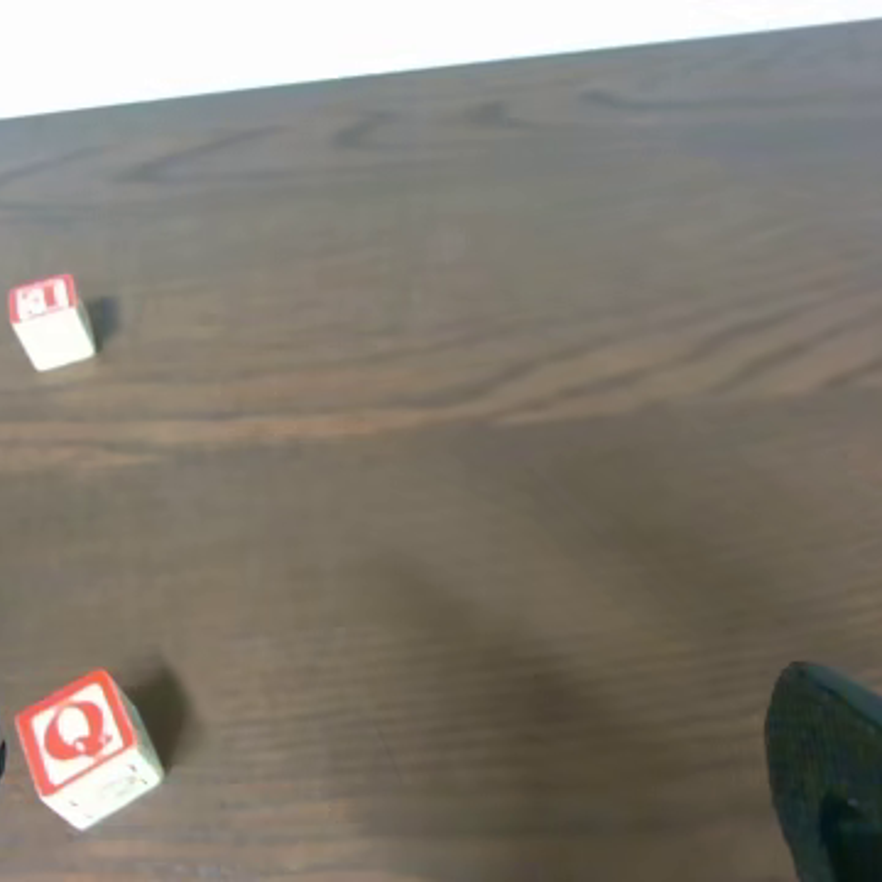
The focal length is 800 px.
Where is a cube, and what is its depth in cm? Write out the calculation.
Location: (86, 743)
Edges: (52, 693), (118, 808)
Size in pixels = √((118 − 52)² + (808 − 693)²) = 133 px
True size ≈ 4.1 cm
Depth = focal length × true size / size in pixels = 800 × 4.1 / 133 = 24.7 cm
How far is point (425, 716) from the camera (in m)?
0.26
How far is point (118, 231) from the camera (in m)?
0.46
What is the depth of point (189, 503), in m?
0.33
